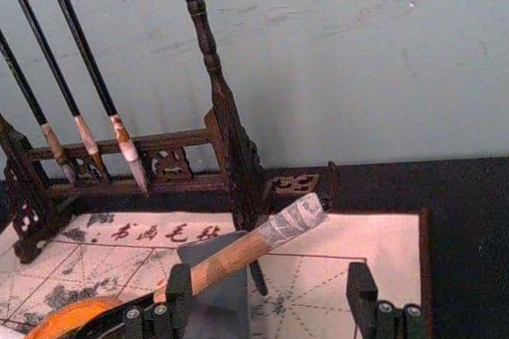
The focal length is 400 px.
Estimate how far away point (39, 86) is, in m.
0.521
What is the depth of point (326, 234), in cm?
33.9
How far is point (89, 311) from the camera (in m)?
0.300
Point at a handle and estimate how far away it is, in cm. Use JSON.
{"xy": [304, 215], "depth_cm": 17.7}
